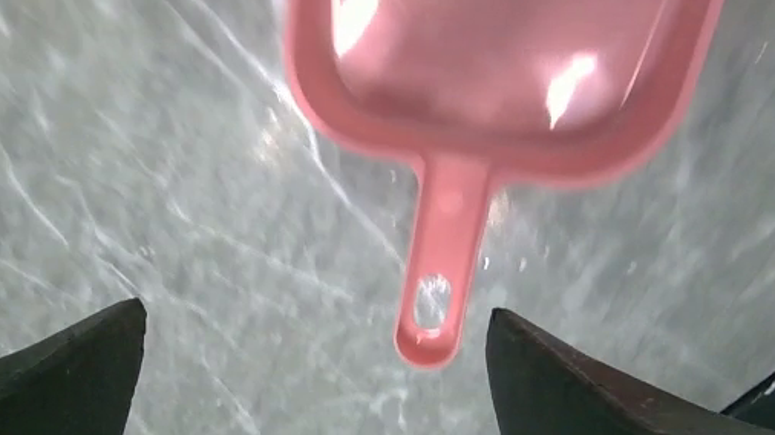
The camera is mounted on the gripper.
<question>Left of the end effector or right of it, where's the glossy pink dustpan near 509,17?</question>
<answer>Right!</answer>
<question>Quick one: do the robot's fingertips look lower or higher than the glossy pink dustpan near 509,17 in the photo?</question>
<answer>The robot's fingertips are lower in the photo.</answer>
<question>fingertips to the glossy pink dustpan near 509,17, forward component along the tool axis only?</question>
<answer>126 mm or so.</answer>
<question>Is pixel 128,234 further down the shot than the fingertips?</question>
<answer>No.</answer>
